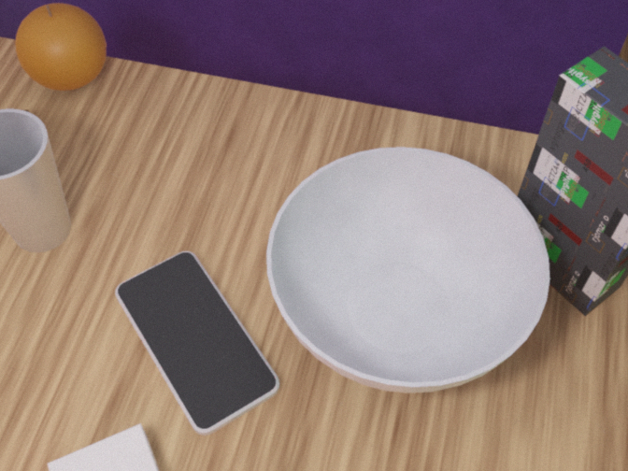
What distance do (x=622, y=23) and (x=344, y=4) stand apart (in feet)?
1.133

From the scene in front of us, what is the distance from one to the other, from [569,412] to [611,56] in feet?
0.804

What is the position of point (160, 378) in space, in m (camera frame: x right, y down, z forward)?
(-0.111, 0.103, 0.575)

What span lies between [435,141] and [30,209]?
34.1 centimetres

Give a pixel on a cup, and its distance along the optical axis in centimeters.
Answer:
[20, 192], 56.2 centimeters

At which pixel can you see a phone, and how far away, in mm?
(197, 342), 582 mm

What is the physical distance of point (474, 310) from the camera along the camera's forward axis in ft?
1.947

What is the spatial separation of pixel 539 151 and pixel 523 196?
0.051 meters

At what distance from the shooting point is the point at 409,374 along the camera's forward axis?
1.840 feet

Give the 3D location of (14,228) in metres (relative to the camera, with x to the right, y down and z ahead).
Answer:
(-0.225, -0.005, 0.602)

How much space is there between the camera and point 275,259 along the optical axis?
0.556 metres

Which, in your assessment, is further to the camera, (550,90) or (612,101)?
(550,90)

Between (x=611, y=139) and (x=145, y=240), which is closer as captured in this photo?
(x=611, y=139)

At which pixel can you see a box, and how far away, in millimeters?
(607,172), 499 millimeters

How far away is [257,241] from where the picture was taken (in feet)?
2.104

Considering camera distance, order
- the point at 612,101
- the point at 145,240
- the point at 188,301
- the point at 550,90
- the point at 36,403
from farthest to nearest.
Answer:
1. the point at 550,90
2. the point at 145,240
3. the point at 188,301
4. the point at 36,403
5. the point at 612,101

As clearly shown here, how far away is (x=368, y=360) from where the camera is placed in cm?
57.4

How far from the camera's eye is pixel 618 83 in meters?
0.483

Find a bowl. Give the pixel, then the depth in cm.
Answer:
(407,269), 62.1 cm

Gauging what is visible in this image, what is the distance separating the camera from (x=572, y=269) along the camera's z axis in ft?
1.914

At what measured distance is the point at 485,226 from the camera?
60.1 cm
